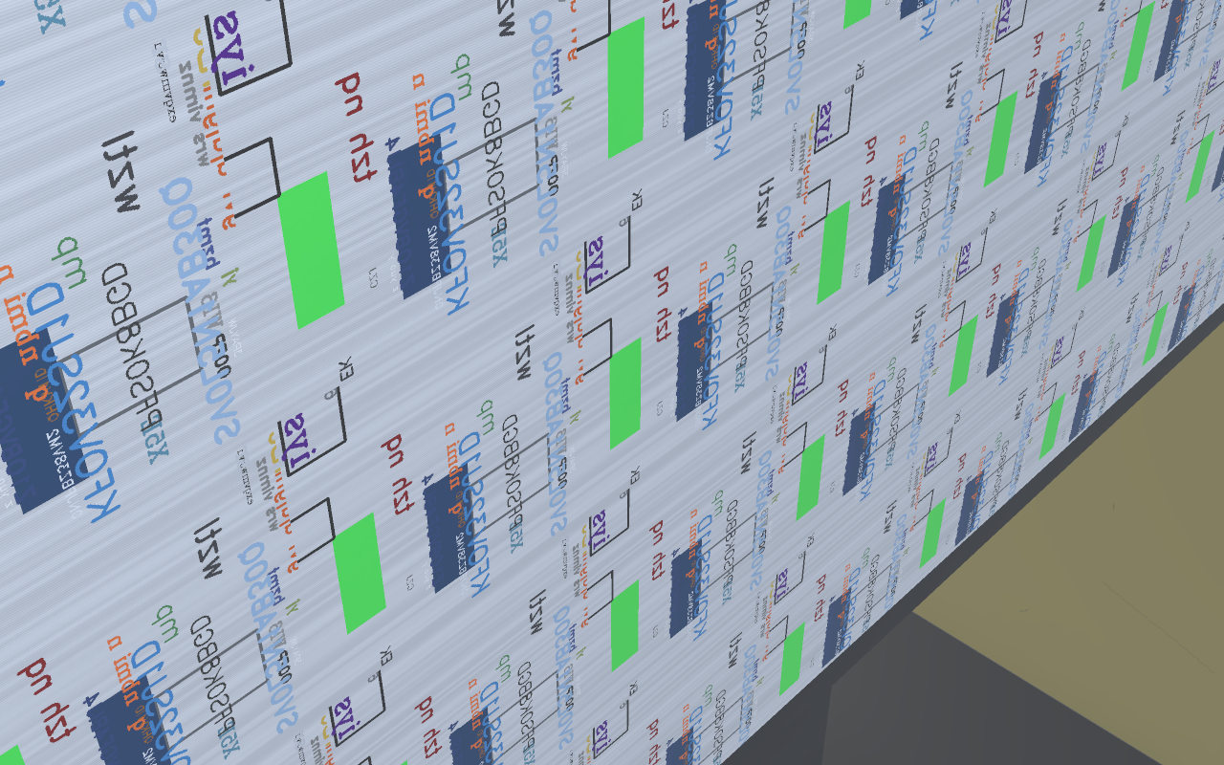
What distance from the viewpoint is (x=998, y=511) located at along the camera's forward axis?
426mm

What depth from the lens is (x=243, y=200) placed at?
0.596 feet

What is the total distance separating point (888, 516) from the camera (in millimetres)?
368

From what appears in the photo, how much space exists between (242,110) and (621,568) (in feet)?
0.44

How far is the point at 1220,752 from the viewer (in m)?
0.48

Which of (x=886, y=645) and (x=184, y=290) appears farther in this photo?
(x=886, y=645)

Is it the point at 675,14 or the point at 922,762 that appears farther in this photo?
the point at 922,762

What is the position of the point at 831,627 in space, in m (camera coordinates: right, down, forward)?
(0.052, 0.058, 0.372)

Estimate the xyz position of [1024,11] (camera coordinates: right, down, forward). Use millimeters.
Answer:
(80, -72, 307)

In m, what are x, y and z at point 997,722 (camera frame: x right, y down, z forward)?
(0.116, 0.102, 0.473)

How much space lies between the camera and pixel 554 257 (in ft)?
0.75

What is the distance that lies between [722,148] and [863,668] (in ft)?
0.91

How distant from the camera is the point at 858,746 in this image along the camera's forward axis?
1.532ft

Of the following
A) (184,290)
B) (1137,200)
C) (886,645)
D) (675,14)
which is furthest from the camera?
(886,645)

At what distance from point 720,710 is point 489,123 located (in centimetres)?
17.9

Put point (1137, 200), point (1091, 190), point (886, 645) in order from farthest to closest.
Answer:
point (886, 645)
point (1137, 200)
point (1091, 190)

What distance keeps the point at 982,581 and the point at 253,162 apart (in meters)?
0.40

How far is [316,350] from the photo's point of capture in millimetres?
202

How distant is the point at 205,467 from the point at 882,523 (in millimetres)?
206

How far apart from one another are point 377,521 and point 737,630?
0.418 ft

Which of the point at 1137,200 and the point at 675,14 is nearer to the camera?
the point at 675,14

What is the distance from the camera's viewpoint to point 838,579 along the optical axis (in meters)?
0.36

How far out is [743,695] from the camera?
35.1cm
